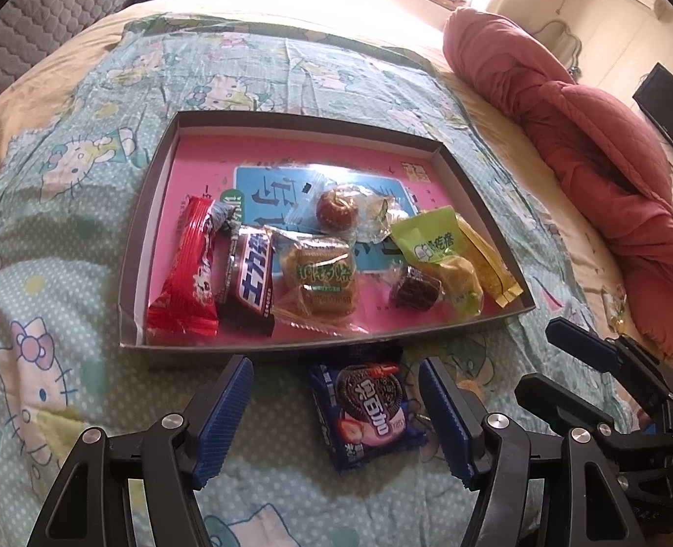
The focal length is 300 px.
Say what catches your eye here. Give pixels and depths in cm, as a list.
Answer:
- blue cookie packet (367, 413): 15.1 cm

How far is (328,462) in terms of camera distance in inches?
5.77

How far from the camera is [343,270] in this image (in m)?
0.18

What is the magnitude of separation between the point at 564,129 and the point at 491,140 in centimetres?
28.5

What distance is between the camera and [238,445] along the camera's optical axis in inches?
5.34

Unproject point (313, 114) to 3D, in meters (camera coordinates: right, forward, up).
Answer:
(-0.028, 0.325, 0.191)

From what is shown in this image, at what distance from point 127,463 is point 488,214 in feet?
1.05

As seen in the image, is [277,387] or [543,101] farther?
[543,101]

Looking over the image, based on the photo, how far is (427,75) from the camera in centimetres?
55.7

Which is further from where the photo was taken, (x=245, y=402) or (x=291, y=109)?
(x=291, y=109)

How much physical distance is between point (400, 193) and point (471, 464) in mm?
263

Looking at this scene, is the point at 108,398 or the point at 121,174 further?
the point at 121,174

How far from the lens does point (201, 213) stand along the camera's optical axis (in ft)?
0.56

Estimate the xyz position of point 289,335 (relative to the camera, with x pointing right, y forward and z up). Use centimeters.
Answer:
(-2.8, 17.4, -3.7)

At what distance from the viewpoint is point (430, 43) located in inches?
32.34

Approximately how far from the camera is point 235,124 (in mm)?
252

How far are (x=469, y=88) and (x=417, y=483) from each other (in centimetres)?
86.3

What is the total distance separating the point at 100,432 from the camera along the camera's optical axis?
0.06 metres
